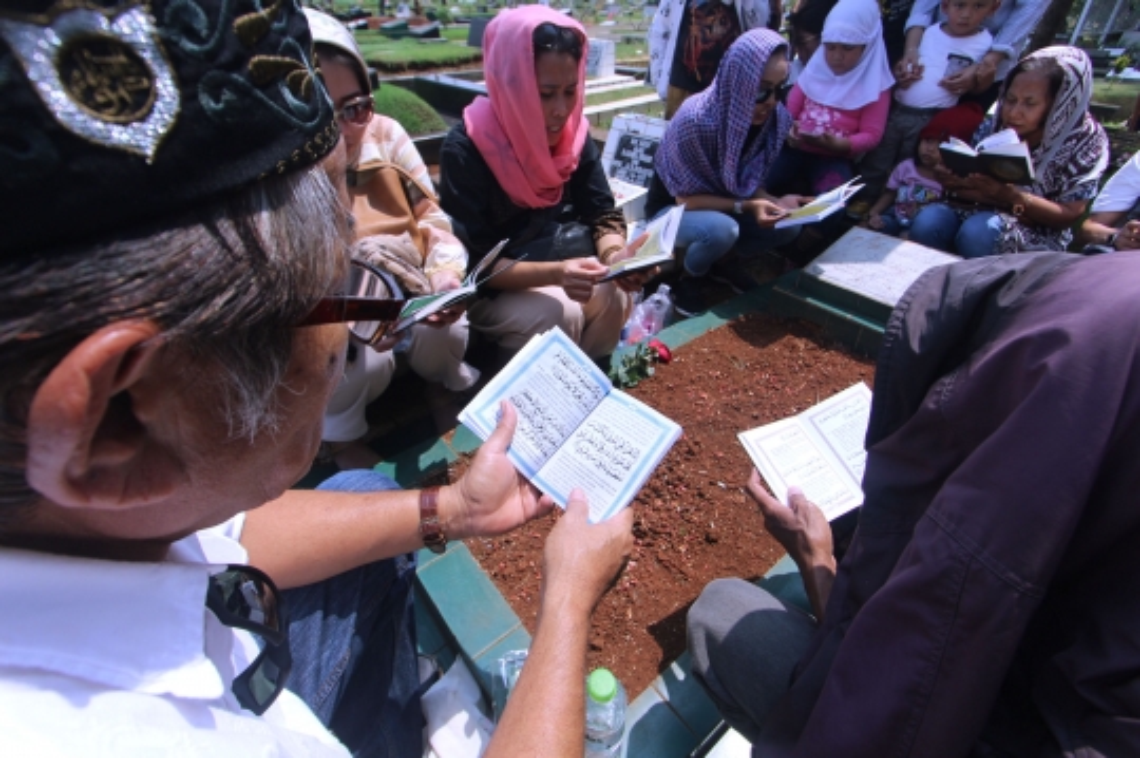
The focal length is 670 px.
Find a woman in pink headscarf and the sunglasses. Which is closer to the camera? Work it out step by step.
Woman in pink headscarf: pixel (537, 191), depth ≈ 164.1 cm
Sunglasses: pixel (258, 619), depth ≈ 69.2 cm
Depths: 69.2 < 164.1
Closer to the camera: sunglasses
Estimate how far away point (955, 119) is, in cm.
230.5
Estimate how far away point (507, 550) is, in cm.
124.4
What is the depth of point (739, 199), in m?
2.17
